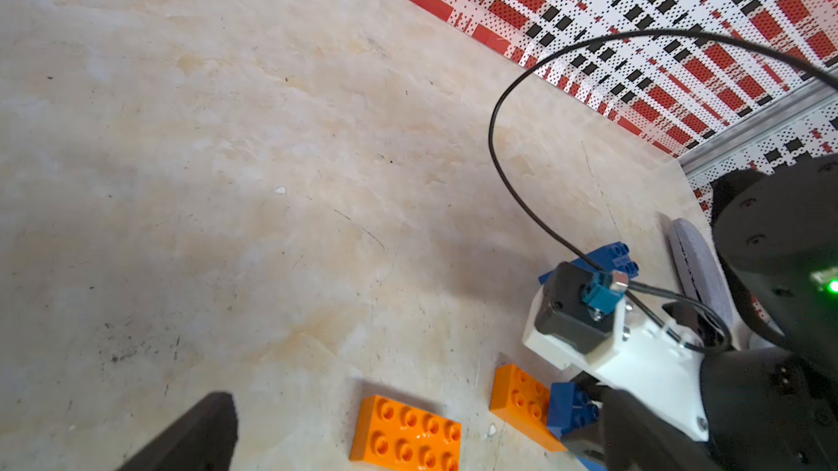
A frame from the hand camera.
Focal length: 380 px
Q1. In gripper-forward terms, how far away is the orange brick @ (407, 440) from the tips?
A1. approx. 0.074 m

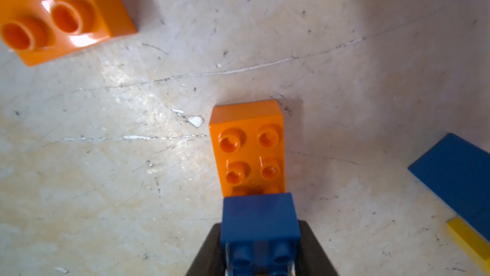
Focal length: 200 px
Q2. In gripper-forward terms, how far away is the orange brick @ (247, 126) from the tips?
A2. approx. 0.014 m

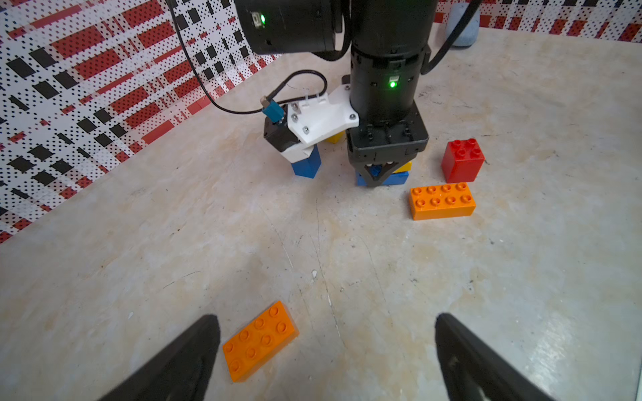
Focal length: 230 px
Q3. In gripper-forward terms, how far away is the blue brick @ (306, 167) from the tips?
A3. approx. 0.242 m

